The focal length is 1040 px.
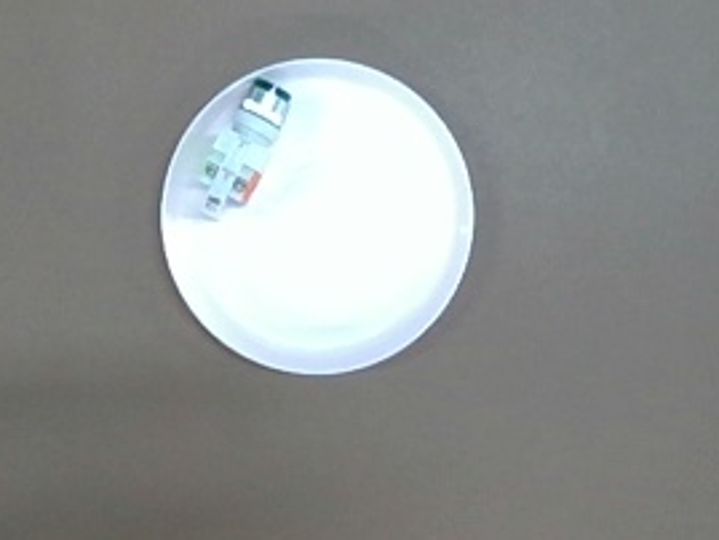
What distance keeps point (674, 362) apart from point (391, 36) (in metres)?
0.262

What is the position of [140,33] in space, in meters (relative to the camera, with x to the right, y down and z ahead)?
(-0.130, -0.138, 0.623)

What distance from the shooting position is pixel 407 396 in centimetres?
63.9

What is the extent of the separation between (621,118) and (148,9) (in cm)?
28.7

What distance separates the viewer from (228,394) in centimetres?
63.5

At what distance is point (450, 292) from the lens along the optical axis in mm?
623

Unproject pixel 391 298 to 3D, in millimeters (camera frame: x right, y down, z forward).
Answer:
(19, 18, 629)

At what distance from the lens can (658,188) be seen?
0.639 m

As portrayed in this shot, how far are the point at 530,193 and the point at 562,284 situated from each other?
0.059 metres

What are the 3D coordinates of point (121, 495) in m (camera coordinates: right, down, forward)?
(-0.150, 0.142, 0.635)

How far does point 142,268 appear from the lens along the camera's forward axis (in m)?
0.629

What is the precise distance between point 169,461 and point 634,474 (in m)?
0.292

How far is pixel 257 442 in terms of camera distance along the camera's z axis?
2.088 ft

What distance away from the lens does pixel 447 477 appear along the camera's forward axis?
64.2 cm

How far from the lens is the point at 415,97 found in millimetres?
615

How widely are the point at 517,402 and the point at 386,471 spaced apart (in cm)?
9.2

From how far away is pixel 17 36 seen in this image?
2.034 ft

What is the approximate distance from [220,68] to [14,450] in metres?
0.267
